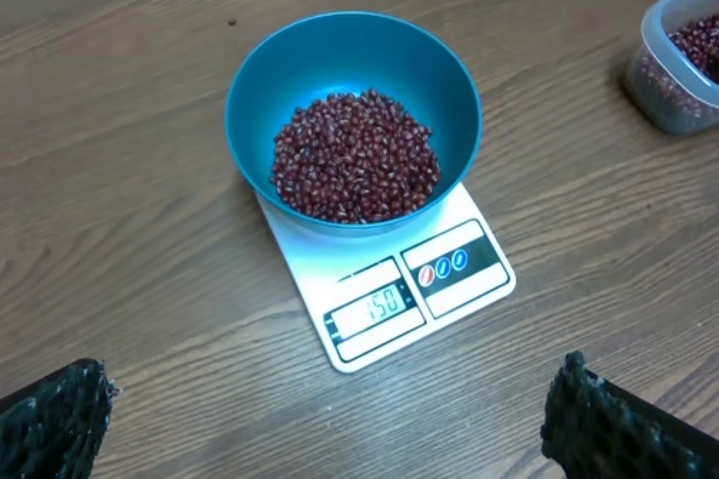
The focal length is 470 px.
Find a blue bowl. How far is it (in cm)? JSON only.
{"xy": [343, 52], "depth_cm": 35.8}
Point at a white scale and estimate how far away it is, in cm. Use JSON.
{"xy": [392, 285], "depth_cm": 34.4}
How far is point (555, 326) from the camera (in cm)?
35.1
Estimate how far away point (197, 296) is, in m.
0.361
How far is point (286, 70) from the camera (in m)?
0.350
